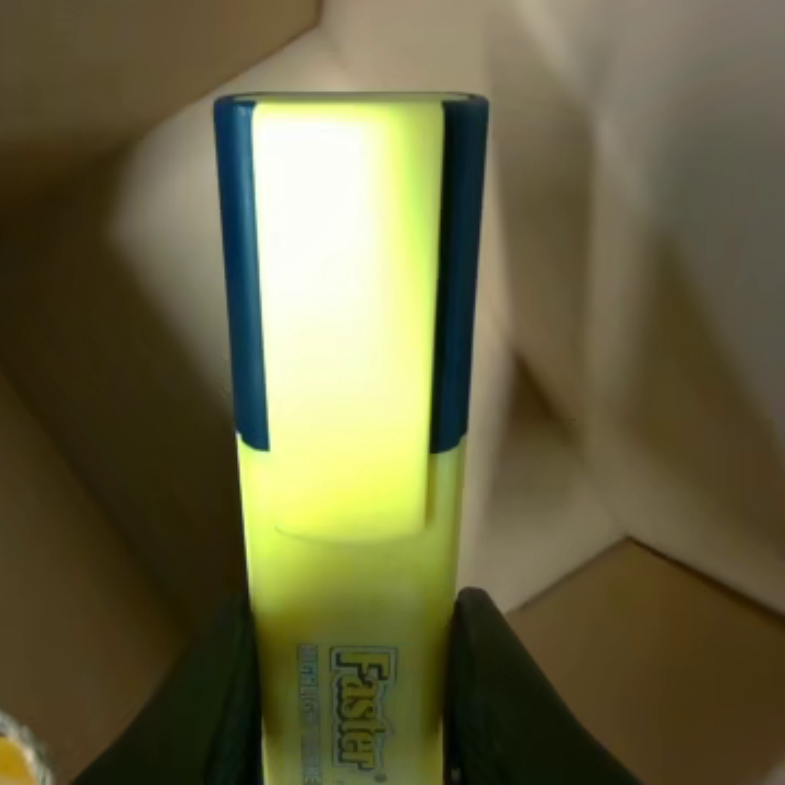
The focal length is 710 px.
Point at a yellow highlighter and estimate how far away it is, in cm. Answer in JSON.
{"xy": [349, 166], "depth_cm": 6.1}
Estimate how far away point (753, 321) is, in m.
0.122
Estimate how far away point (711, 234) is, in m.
0.120
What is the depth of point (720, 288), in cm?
12.1
